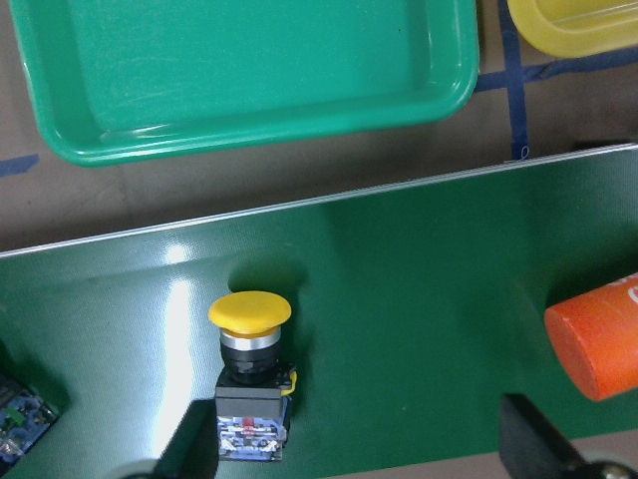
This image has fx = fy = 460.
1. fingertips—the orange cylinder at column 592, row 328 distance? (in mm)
That's about 115 millimeters.
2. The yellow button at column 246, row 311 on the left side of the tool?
yes
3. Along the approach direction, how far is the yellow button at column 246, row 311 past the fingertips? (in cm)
Roughly 6.2 centimeters ahead of the tips.
